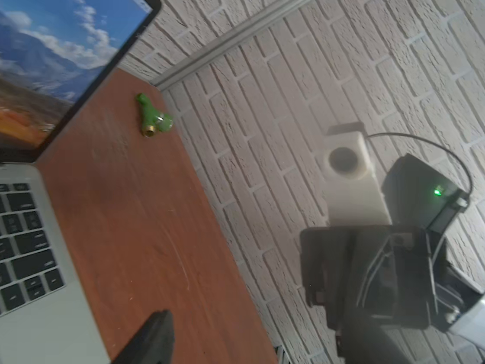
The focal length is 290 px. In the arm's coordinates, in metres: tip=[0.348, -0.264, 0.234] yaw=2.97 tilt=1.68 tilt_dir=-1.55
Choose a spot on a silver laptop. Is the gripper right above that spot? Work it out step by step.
Silver laptop: at (2, 7)
Spot straight below the gripper: below the picture
Offset right in the picture ≈ -0.184 m
Offset up in the picture ≈ 0.127 m
Picture right, in the arm's axes = (cos(yaw), sin(yaw)) = (cos(2.97), sin(2.97)) = (-0.985, 0.171)
Picture up, in the arm's axes = (-sin(yaw), cos(yaw)) = (-0.171, -0.985)
Move = offset right × picture right + offset up × picture up = -0.184 × (-0.985, 0.171) + 0.127 × (-0.171, -0.985) = (0.160, -0.157) m
Target = tip + move = (0.348, -0.264) + (0.160, -0.157) = (0.508, -0.421) m
Length of the move = √(0.160² + (-0.157)²) = 0.224 m
Lined up (within 0.02 m)? 0.224 ≥ 0.02, so no
